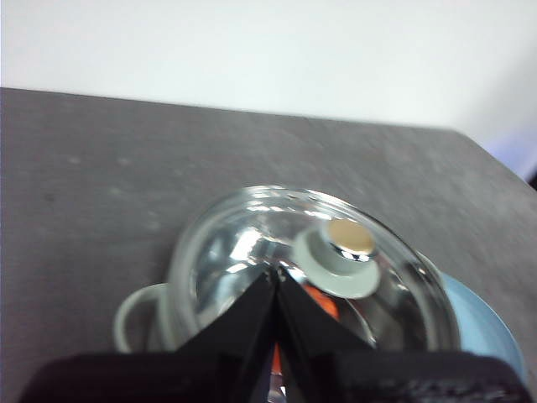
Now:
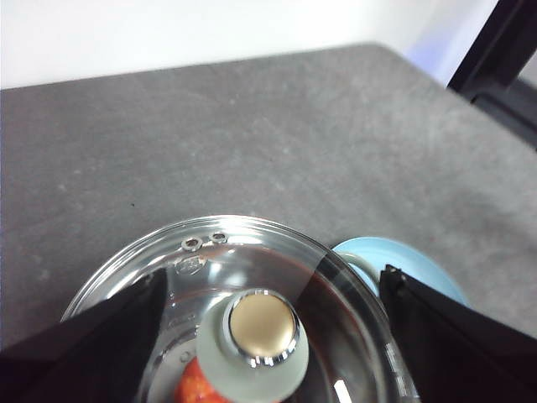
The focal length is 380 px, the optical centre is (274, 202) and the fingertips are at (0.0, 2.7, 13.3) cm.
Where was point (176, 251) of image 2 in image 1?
[280, 201]
